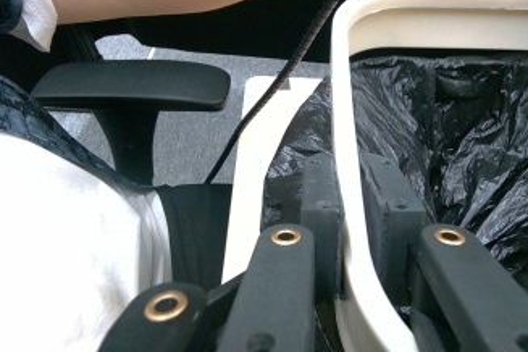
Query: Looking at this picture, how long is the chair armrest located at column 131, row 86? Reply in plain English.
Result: Along its longest axis, the chair armrest located at column 131, row 86 measures 267mm.
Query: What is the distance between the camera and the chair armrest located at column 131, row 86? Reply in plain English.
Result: The distance from the camera to the chair armrest located at column 131, row 86 is 489mm.
